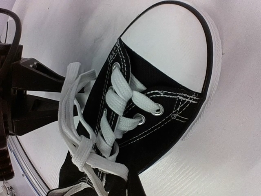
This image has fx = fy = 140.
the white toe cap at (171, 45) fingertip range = 8.8 centimetres.
